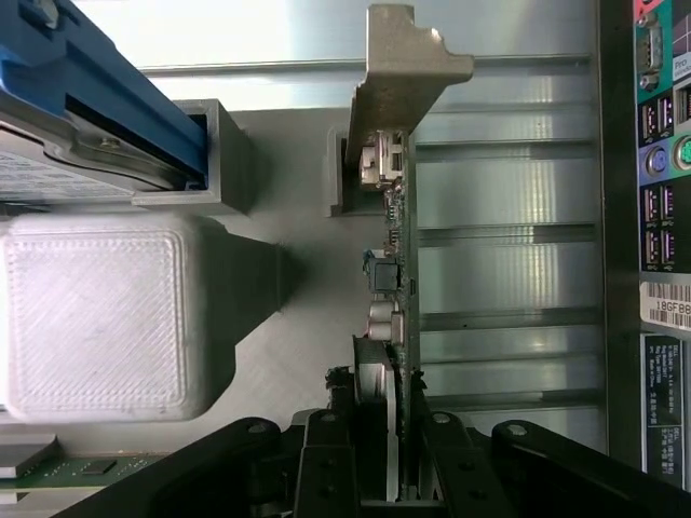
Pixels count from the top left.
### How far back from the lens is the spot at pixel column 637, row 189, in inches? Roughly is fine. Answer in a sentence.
The distance from the camera to the spot at pixel column 637, row 189 is 7 inches.

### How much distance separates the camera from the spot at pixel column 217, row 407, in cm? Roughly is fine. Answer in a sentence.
The estimated depth of the spot at pixel column 217, row 407 from the camera is 19 centimetres.

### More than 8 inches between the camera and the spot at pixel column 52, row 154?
no

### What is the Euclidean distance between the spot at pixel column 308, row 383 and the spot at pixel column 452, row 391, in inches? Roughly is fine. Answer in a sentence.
The real-world distance between the spot at pixel column 308, row 383 and the spot at pixel column 452, row 391 is approximately 3 inches.

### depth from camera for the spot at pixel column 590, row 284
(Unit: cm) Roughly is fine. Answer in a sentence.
The camera is separated from the spot at pixel column 590, row 284 by 20 centimetres.

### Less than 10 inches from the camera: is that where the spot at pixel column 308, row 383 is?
yes

